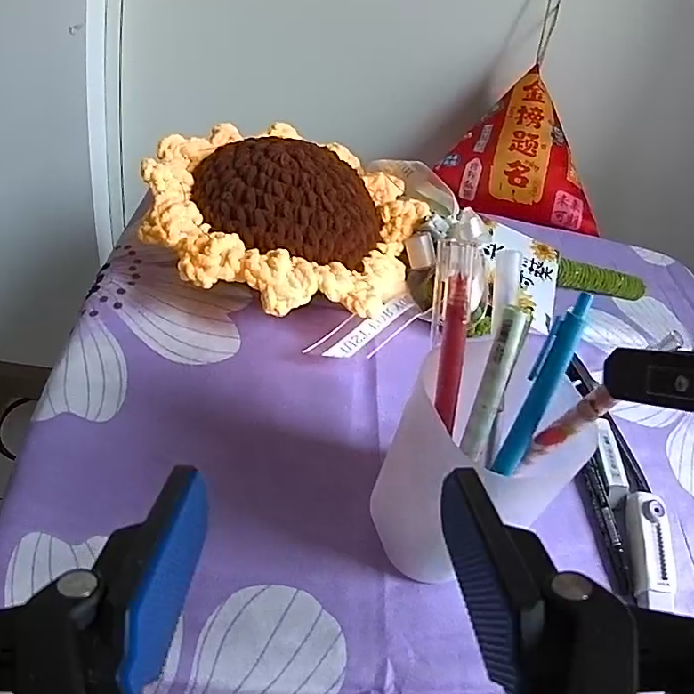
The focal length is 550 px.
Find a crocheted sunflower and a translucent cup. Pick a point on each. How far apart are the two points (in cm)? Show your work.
Crocheted sunflower: at (286, 216), depth ≈ 33.1 cm
Translucent cup: at (406, 505), depth ≈ 22.3 cm
Gap in the image plane ≈ 15.8 cm
Depth gap = 33.1 - 22.3 = 10.8 cm
Total distance = √(gap in the image plane² + depth gap²) = √(15.8² + 10.8²) = 19.1 cm
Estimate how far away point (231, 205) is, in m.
0.334
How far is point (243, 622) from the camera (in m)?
0.208
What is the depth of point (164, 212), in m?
0.329
